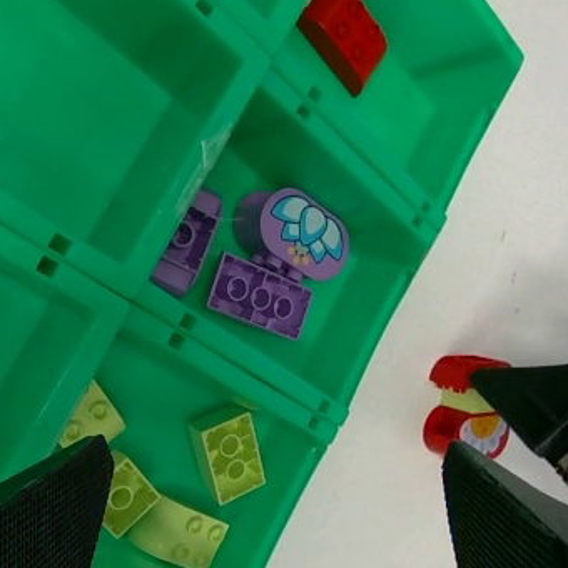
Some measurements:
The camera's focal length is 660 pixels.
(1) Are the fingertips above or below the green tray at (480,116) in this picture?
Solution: The fingertips appear below the green tray at (480,116) in the picture.
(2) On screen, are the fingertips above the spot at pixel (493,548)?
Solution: Yes.
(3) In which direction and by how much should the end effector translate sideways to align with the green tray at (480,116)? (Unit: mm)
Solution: About 115 millimetres right, I think.
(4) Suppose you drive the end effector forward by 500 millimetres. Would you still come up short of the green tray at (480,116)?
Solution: No
